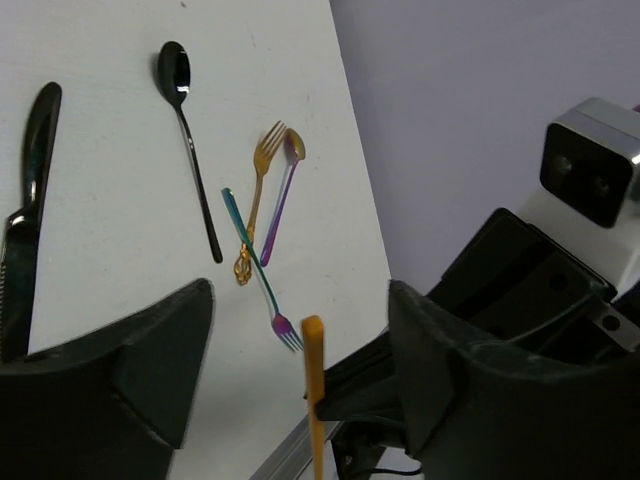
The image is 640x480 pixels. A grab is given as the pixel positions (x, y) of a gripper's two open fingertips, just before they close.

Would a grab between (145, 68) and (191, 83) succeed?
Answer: Yes

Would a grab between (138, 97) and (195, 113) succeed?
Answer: No

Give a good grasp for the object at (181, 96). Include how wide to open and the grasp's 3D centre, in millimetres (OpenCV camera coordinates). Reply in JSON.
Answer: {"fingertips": [[133, 67], [200, 85]], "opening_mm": 77, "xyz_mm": [-134, -156, 365]}

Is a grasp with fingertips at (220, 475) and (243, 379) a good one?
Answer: No

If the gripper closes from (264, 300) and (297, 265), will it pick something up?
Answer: No

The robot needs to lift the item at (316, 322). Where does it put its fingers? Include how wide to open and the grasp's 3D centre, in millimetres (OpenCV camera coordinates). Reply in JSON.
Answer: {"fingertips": [[232, 363], [274, 317]], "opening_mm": 28, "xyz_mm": [-22, 36, 148]}

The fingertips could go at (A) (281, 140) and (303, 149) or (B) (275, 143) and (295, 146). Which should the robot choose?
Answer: A

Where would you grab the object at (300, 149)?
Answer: [[289, 125], [292, 165]]

